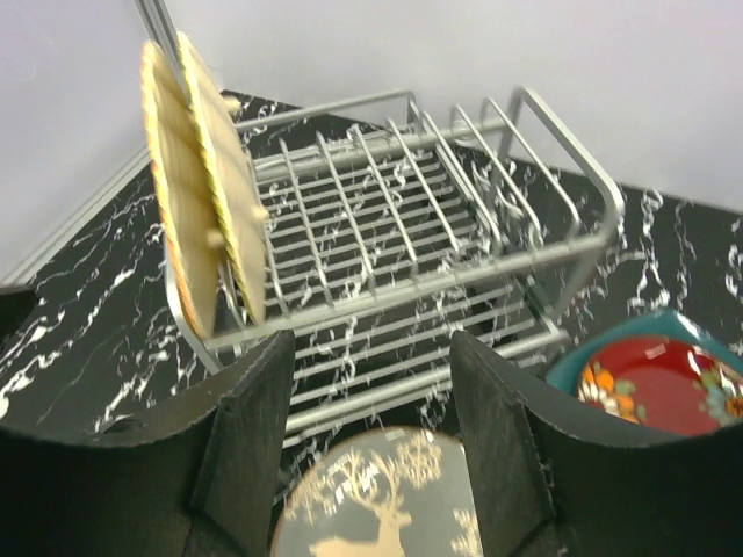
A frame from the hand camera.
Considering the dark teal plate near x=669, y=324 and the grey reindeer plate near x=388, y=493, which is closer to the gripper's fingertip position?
the grey reindeer plate

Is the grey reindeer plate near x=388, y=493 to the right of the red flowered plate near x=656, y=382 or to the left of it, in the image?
left

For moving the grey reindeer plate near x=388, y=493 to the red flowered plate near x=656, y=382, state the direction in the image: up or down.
up

